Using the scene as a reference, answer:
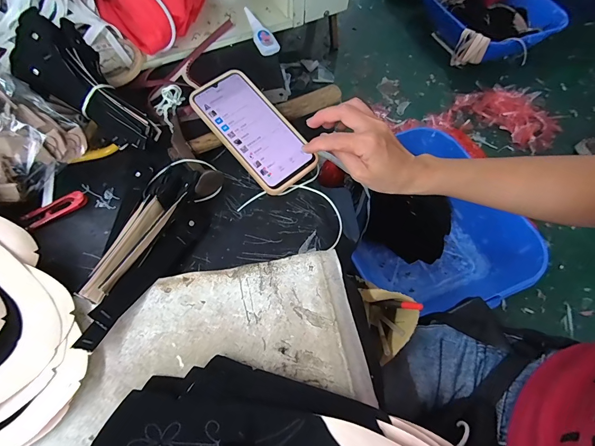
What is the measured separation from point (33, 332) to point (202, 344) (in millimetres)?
132

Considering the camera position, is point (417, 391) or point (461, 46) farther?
point (461, 46)

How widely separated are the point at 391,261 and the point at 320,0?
2.492 feet

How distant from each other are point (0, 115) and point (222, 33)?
32.2cm

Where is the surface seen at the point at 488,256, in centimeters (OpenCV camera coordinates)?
(60.0, 10.6, 103.7)

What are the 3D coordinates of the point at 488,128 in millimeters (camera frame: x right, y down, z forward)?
(800, -394, 1379)

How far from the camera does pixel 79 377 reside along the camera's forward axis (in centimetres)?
25.3

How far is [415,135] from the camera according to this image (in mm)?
1129

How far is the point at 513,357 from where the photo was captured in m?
0.369

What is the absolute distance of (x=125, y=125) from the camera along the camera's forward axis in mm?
378

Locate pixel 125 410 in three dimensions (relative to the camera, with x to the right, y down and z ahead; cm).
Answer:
(-12.4, 13.5, 23.7)

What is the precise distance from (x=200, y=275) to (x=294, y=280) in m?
0.089

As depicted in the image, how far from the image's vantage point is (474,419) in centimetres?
35.3

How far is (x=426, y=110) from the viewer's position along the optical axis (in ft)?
4.784

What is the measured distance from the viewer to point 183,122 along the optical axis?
0.440 metres

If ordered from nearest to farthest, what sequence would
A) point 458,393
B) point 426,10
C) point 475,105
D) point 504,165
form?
point 504,165 < point 458,393 < point 475,105 < point 426,10

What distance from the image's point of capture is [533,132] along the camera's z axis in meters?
1.349

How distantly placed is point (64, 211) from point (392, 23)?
1813 mm

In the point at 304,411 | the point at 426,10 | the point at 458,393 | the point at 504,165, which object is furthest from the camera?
the point at 426,10

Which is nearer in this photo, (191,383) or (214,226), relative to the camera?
(191,383)

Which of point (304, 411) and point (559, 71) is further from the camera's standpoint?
point (559, 71)

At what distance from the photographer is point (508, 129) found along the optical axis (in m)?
1.375

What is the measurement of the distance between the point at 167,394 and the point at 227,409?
49mm
